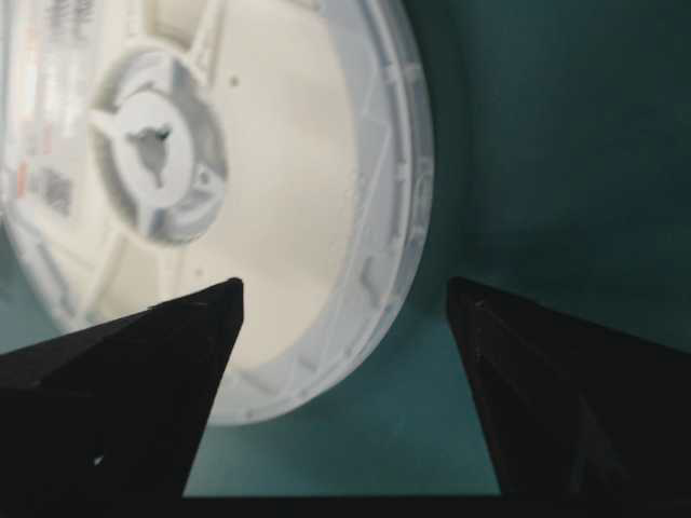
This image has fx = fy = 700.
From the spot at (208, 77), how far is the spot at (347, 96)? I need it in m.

0.047 m

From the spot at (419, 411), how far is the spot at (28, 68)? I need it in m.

0.178 m

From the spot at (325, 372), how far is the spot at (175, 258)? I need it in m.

0.064 m

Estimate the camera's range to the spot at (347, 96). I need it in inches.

6.9 in

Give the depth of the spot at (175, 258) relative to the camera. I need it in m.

0.226 m

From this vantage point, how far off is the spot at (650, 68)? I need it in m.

0.135 m

